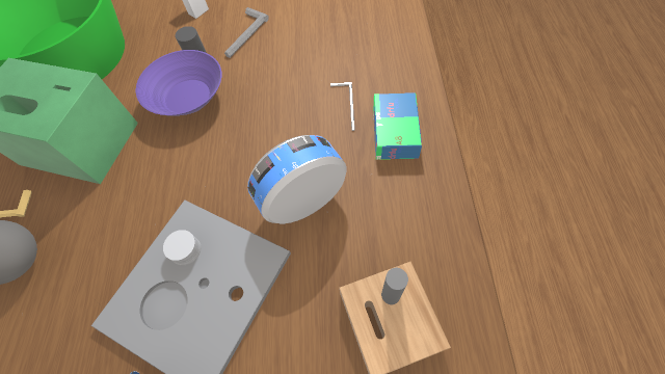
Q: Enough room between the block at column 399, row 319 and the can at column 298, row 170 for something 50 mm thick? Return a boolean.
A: true
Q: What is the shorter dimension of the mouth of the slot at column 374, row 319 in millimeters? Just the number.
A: 7
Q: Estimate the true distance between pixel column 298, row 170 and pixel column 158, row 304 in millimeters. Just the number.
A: 176
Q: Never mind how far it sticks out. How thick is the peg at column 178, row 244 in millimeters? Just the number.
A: 28
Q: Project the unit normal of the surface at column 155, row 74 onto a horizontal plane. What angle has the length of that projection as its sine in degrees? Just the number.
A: 52
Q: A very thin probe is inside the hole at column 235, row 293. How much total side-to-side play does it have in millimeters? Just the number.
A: 13
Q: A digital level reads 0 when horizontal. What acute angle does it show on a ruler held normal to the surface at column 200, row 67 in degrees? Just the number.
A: 41
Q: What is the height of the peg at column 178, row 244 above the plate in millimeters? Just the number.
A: 15
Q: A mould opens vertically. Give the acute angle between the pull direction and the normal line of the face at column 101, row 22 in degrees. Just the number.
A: 80
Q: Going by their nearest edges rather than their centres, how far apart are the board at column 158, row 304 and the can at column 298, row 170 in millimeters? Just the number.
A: 19
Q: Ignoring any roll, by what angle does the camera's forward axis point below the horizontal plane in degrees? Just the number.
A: 62
